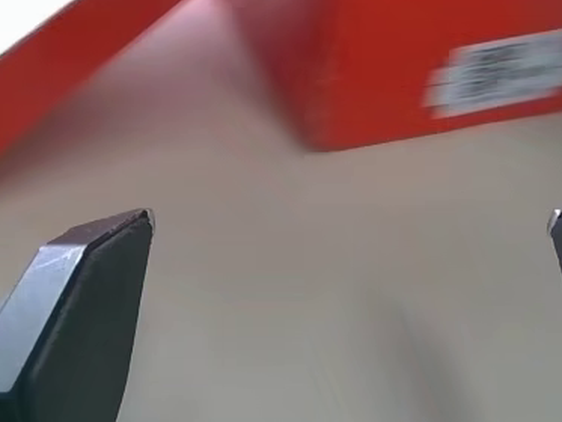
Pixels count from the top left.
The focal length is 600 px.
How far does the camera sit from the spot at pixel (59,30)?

From the look of it, the spot at pixel (59,30) is 14.2 cm from the camera.

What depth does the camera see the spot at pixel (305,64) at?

The spot at pixel (305,64) sits 17.4 cm from the camera.

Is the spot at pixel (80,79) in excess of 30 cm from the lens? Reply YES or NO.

NO

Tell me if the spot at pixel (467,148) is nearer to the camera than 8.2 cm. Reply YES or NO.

NO

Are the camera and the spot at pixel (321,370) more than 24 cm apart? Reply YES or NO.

NO

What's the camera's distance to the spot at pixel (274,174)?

In this image, the depth of the spot at pixel (274,174) is roughly 18.0 cm.

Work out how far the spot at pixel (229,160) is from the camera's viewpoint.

The spot at pixel (229,160) has a depth from the camera of 18.3 cm.

